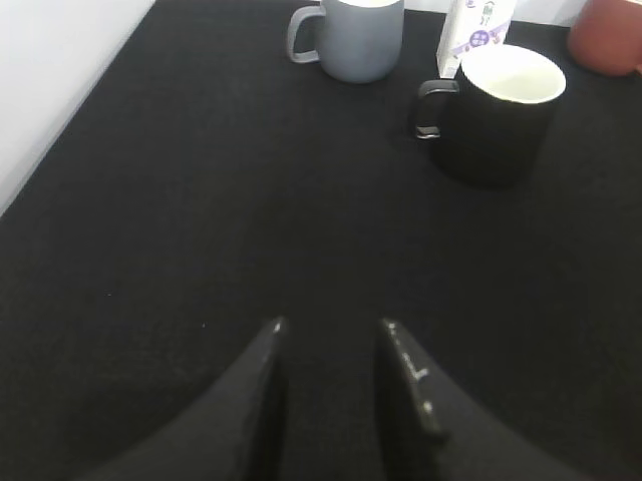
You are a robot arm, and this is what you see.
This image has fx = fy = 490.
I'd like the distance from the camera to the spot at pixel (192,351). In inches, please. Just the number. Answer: 11.8
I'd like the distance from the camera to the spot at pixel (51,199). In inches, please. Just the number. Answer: 14.7
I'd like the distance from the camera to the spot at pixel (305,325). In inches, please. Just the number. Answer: 12.4
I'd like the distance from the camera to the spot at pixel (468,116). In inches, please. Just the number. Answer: 15.2
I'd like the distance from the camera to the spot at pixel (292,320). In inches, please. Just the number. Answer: 12.5
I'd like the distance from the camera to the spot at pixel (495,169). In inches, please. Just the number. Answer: 16.0
